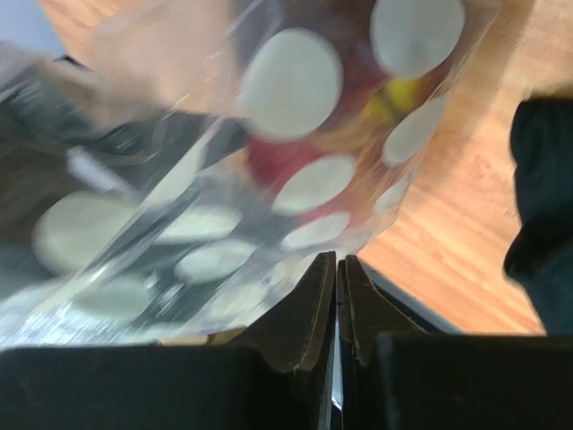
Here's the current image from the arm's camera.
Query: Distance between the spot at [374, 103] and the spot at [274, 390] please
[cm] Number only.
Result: 11.0
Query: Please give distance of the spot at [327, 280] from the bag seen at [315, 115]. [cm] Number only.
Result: 4.9
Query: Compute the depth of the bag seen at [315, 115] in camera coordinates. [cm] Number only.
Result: 13.3
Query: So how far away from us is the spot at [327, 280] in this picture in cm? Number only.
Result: 11.8
